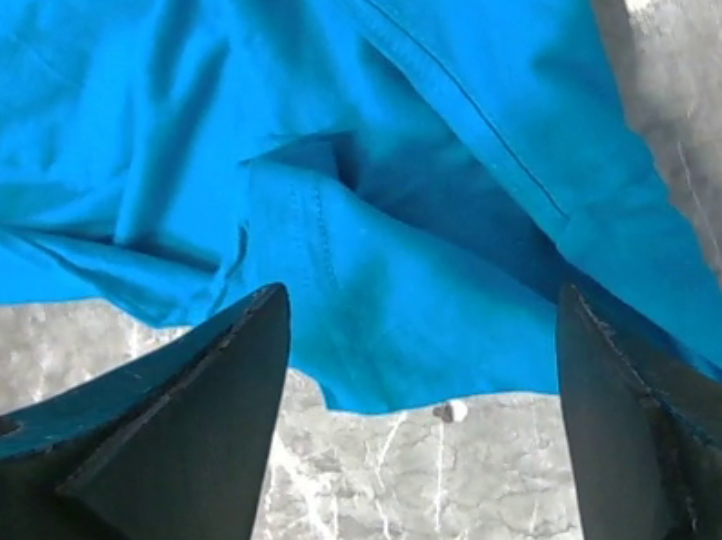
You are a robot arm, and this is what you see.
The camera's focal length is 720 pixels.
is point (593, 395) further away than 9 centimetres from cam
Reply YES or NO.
YES
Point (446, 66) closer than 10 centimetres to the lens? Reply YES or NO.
NO
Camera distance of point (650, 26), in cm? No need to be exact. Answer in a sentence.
Point (650, 26) appears at a camera distance of 16 centimetres.
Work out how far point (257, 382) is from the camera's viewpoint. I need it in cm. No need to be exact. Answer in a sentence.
The distance between the lens and point (257, 382) is 13 centimetres.
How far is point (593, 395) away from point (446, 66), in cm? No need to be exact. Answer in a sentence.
Point (593, 395) and point (446, 66) sit about 10 centimetres from each other.
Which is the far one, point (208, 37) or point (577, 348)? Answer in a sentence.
Between point (208, 37) and point (577, 348), the one lying at greater depth is point (208, 37).
